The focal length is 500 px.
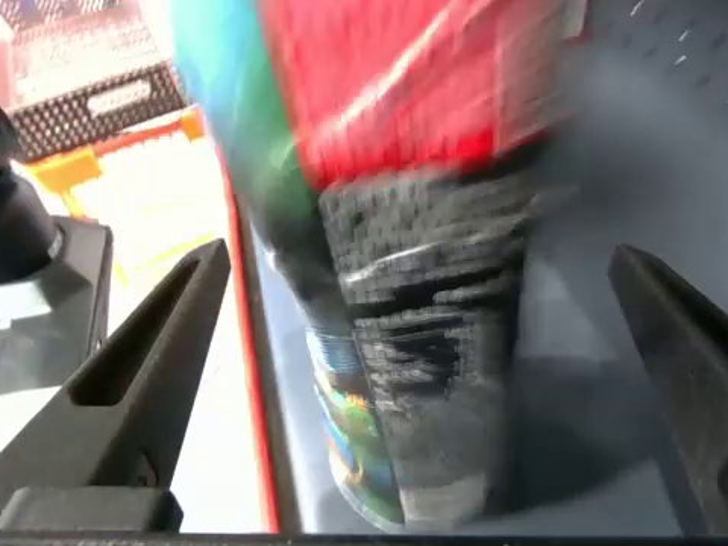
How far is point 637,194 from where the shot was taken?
0.299m

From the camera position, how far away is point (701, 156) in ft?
1.033

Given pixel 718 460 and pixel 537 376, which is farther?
pixel 537 376

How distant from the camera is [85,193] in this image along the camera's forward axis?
0.669 metres

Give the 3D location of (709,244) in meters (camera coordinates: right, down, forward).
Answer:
(0.191, -0.016, 0.264)

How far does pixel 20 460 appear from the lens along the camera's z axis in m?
0.068

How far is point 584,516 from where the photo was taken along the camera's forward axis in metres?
0.181

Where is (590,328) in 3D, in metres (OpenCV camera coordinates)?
(0.110, 0.027, 0.235)

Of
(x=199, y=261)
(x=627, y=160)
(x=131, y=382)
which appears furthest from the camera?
(x=627, y=160)

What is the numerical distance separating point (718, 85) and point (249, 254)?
30.6 centimetres

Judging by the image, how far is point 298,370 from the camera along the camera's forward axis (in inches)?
9.19

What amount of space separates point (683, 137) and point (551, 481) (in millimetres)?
266

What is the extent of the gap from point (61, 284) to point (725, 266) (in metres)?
0.493

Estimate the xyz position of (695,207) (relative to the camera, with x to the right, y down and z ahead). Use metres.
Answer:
(0.199, -0.040, 0.287)

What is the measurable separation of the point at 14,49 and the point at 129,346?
100.8cm

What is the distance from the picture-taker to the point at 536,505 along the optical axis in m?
0.186

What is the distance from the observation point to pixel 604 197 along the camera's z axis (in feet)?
0.977

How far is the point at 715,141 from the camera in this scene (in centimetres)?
30.8

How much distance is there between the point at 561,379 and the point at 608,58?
29.1 cm

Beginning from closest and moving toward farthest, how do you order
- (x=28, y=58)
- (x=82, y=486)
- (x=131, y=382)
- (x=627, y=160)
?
(x=82, y=486)
(x=131, y=382)
(x=627, y=160)
(x=28, y=58)

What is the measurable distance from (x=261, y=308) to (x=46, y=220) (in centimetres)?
30.6

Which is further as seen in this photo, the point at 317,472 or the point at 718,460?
the point at 317,472

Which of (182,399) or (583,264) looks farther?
(583,264)
